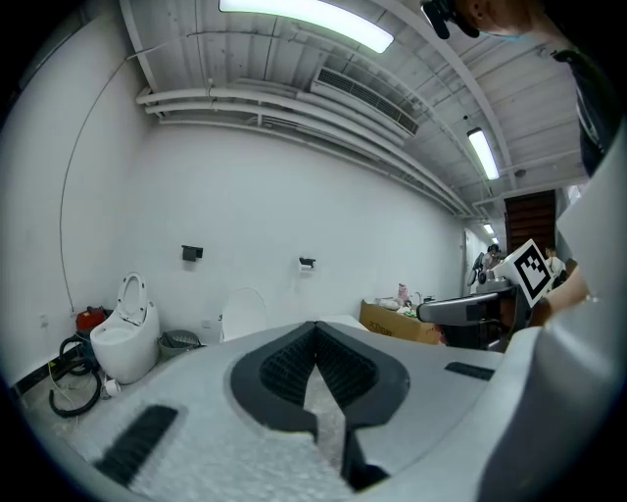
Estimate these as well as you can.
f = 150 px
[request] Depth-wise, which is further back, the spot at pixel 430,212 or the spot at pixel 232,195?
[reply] spot at pixel 430,212
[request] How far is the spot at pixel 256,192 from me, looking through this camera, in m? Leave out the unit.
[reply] 1.46
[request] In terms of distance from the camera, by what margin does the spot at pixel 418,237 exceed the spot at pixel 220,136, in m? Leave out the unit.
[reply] 1.01
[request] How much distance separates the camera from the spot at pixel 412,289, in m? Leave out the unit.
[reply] 2.25
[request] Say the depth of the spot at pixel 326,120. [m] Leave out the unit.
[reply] 1.29
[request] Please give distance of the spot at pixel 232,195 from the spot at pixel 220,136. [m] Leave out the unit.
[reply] 0.81
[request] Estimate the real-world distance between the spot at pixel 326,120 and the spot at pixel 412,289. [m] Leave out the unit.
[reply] 2.79
